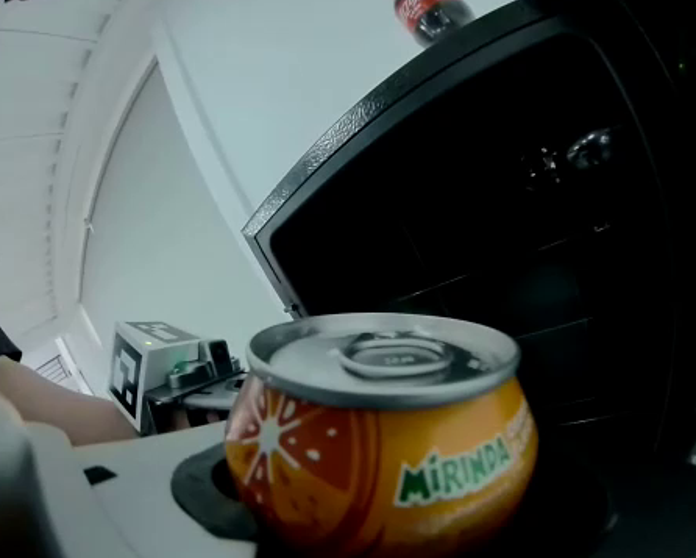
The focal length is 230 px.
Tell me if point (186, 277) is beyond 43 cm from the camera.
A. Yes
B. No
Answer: A
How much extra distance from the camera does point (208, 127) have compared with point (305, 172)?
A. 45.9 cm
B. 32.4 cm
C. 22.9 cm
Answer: A
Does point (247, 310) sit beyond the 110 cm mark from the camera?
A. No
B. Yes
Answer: A
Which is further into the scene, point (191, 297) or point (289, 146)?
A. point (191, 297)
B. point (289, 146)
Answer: A
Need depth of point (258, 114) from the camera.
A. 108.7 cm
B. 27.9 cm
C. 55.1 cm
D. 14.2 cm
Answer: C
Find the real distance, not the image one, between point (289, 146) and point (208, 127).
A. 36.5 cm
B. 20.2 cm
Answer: A
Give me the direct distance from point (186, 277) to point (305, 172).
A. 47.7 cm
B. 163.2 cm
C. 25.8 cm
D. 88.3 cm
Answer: D
